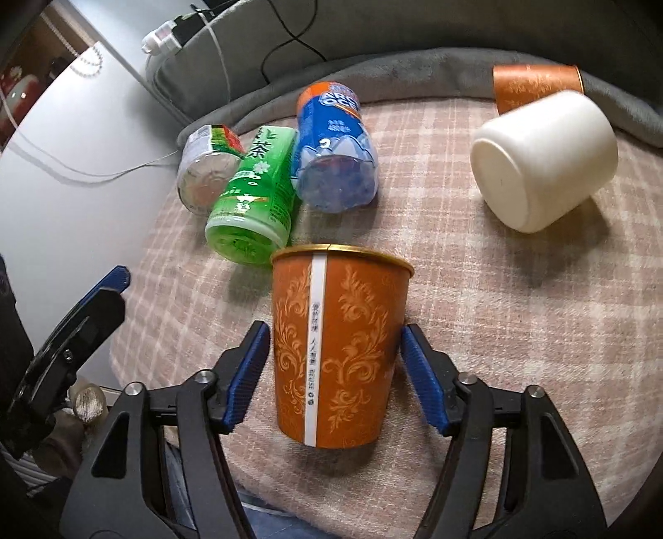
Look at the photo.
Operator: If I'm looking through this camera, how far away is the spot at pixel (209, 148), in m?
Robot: 0.206 m.
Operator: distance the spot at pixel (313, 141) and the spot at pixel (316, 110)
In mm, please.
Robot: 47 mm.
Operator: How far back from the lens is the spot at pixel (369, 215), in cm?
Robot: 18.9 cm.
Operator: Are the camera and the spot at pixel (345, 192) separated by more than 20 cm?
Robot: No.
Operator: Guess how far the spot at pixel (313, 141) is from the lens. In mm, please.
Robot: 154 mm.
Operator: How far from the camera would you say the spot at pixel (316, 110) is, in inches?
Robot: 7.0 in.
